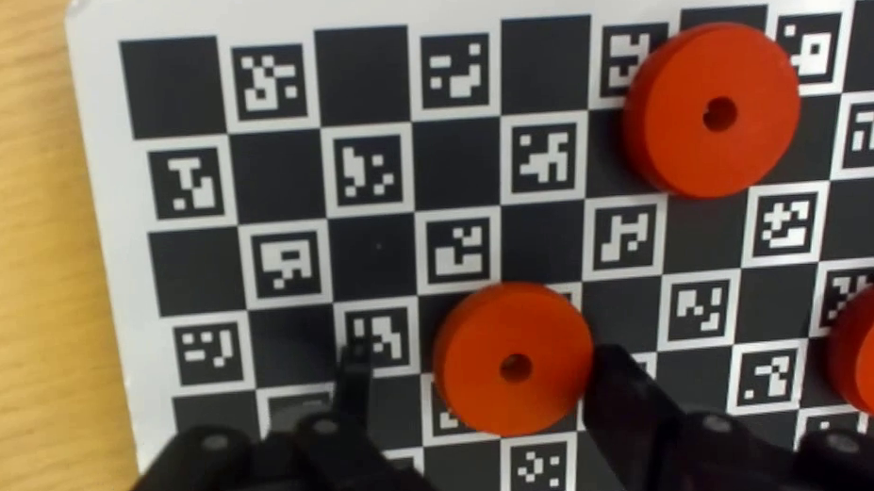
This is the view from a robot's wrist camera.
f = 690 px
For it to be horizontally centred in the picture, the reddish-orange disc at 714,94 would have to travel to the left.
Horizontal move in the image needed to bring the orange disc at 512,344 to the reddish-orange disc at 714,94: right.
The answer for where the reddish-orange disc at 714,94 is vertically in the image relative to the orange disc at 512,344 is up.
